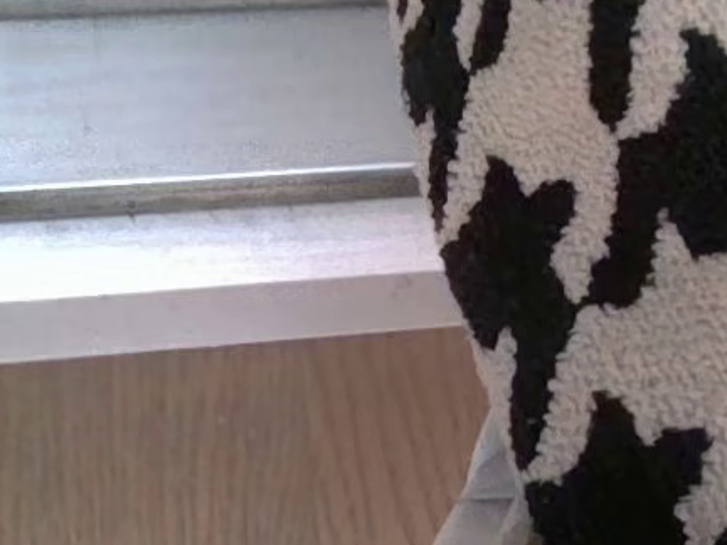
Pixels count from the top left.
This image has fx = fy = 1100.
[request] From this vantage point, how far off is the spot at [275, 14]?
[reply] 9.7 in
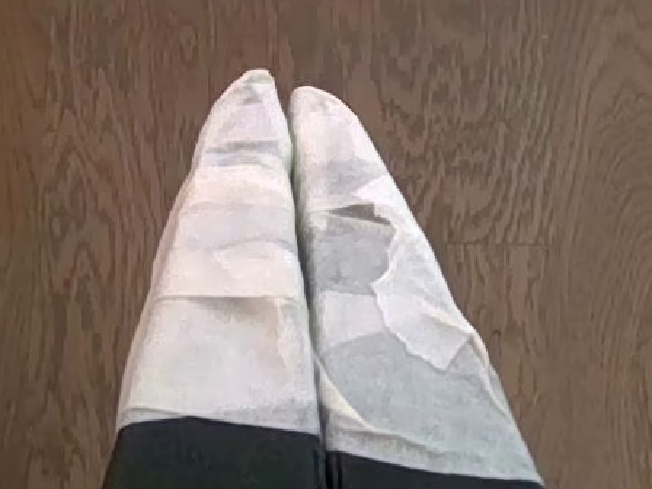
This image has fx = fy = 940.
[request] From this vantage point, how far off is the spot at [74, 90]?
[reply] 27.4 in
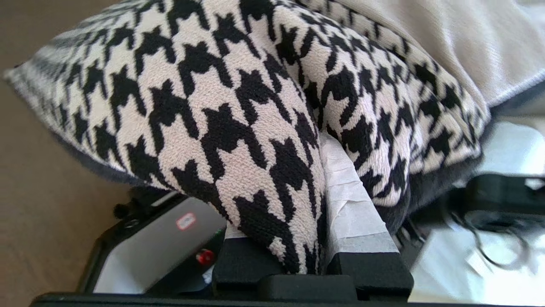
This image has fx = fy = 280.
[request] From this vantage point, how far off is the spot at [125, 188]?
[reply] 26.0 in
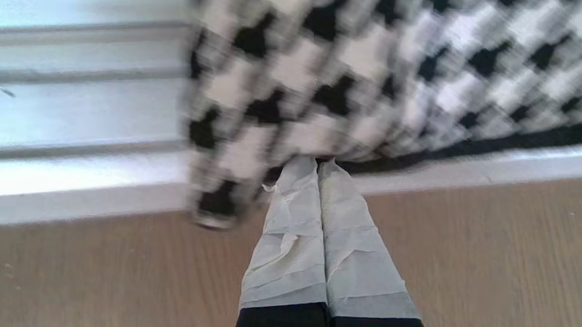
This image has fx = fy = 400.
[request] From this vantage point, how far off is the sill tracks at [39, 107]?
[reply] 8.3 in
